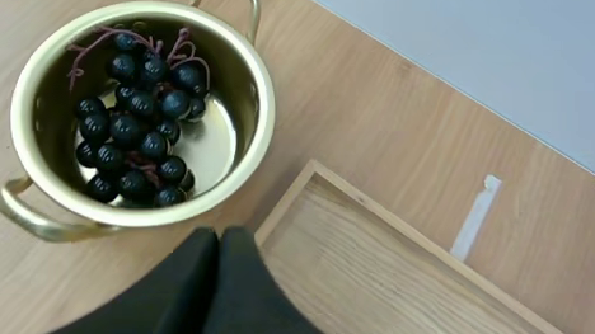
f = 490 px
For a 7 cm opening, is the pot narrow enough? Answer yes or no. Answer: no
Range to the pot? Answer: 35.7 cm
